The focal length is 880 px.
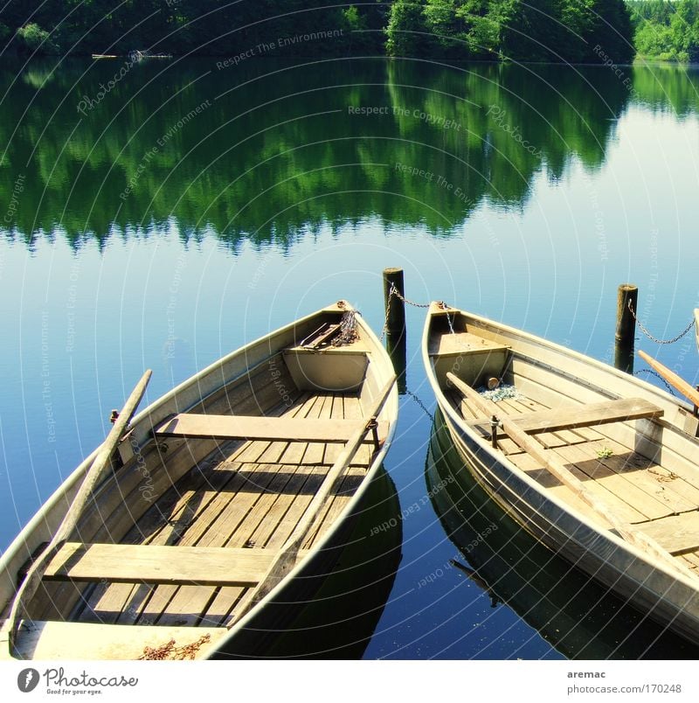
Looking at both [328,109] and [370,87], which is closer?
[328,109]

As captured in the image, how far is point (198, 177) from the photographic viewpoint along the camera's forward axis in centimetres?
3017

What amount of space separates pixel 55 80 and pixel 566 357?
172ft

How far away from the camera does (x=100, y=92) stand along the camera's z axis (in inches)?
2036

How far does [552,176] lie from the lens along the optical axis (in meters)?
32.0

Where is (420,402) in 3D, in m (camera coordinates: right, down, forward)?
(1.19, 0.86, 14.71)

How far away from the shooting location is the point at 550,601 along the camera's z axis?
948 cm

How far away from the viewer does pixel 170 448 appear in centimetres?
1038

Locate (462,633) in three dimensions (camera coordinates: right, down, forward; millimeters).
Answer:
(1163, 2896, 9016)

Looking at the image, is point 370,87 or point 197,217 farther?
point 370,87

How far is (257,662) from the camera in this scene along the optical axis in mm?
6934

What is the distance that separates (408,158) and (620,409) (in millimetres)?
23555

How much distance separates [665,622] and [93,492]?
574 cm

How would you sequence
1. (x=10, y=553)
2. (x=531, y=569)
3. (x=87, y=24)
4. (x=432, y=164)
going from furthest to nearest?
(x=87, y=24) > (x=432, y=164) > (x=531, y=569) > (x=10, y=553)

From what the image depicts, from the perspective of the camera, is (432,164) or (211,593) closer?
(211,593)

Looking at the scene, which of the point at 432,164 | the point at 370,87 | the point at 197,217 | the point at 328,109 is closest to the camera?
the point at 197,217

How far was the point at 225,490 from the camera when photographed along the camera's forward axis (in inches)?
403

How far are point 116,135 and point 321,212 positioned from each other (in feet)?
53.6

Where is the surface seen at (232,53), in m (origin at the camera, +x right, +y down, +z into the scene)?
(-9.17, -23.40, 69.00)

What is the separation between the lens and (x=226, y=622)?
7.79m

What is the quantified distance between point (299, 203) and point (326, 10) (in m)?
40.1

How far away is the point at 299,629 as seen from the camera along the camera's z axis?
8453mm

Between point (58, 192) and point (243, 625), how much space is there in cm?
2517
